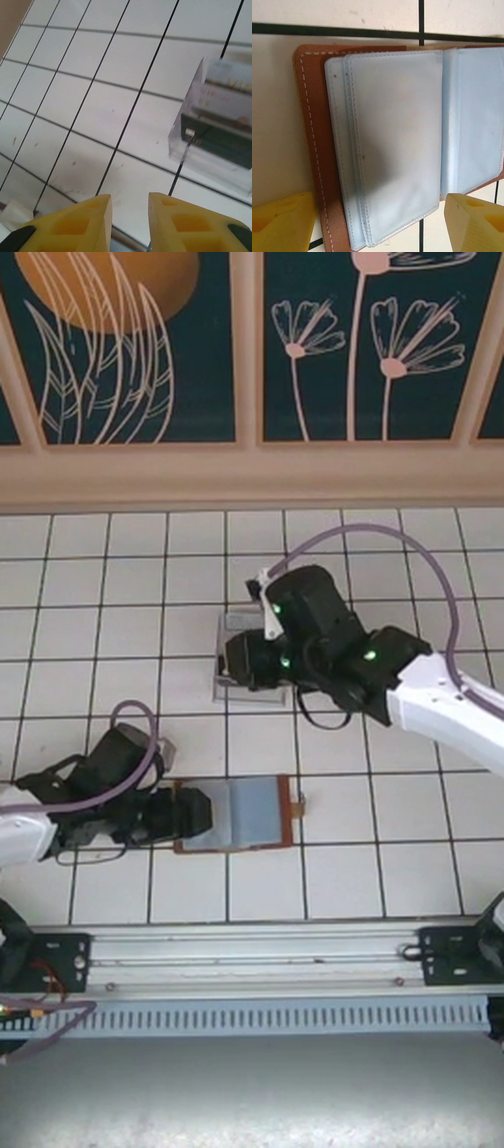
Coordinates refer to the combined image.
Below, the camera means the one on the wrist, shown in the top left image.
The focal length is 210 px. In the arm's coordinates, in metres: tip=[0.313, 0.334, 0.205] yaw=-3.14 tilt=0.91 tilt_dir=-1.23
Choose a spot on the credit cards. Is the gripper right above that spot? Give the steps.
Credit cards: pixel (225, 142)
Where the gripper would land: (190, 207)
Error right in the image ≈ 0.051 m
Error up in the image ≈ 0.066 m
Image right, in the arm's axes = (cos(yaw), sin(yaw)) = (cos(-3.14), sin(-3.14)) = (-1.000, -0.002)
Image up, in the arm's axes = (-sin(yaw), cos(yaw)) = (0.002, -1.000)
Move = error right × image right + error up × image up = 0.051 × (-1.000, -0.002) + 0.066 × (0.002, -1.000) = (-0.051, -0.066) m
Goal = tip + move = (0.313, 0.334) + (-0.051, -0.066) = (0.262, 0.268) m
Length of the move = √((-0.051)² + (-0.066)²) = 0.083 m
Lined up (within 0.02 m)? 0.083 ≥ 0.02, so no
